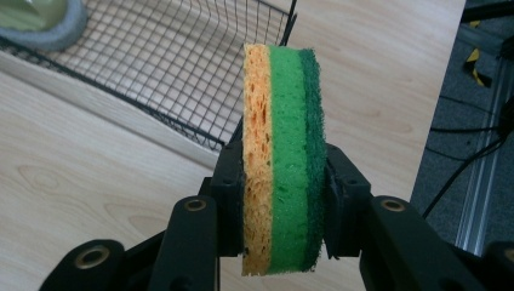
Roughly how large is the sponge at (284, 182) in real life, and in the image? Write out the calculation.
Real span: about 7.5 cm
Opposite edges: (284, 47), (284, 272)
Apparent span = 272 - 47 = 225 px
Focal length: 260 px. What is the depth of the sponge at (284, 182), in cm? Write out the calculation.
Depth = focal length * real span / apparent span = 260 * 7.5 / 225 = 8.7 cm
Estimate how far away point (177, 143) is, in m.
0.285
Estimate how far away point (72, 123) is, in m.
0.282
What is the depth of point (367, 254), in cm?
7.2
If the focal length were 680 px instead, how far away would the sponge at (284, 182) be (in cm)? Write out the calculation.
Depth = focal length * real span / apparent span = 680 * 7.5 / 225 = 22.7 cm
